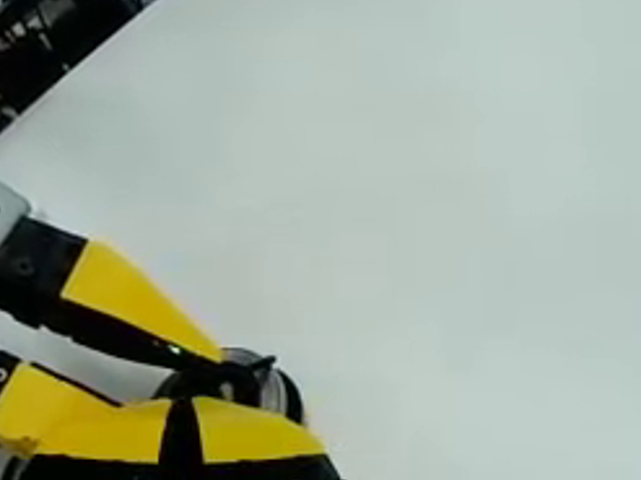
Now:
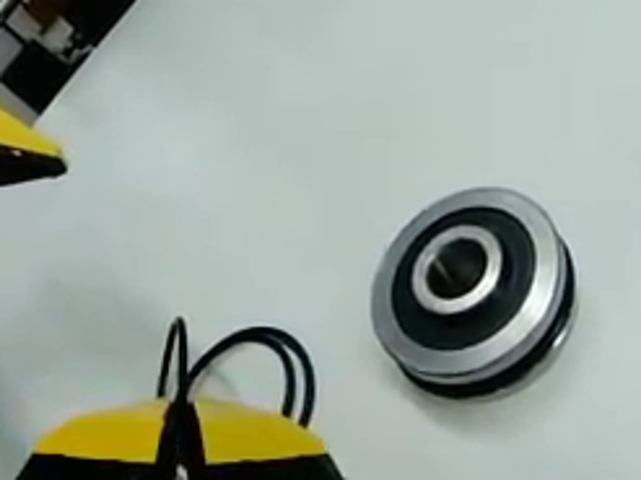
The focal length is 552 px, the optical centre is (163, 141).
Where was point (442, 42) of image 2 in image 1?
[265, 204]
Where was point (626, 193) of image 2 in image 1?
[365, 365]
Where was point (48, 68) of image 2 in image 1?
out of view
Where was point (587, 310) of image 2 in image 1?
hidden
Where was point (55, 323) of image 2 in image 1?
out of view
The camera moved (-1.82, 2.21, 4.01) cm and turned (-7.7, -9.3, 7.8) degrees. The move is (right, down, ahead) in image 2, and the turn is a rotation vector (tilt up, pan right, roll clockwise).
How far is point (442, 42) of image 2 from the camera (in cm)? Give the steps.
Match in image 1: (265, 204)
Lens distortion: too large to triangulate
Estimated depth ≈ 16.9 cm
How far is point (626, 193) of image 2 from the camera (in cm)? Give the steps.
Match in image 1: (365, 365)
Lens distortion: too large to triangulate
Estimated depth ≈ 8.8 cm
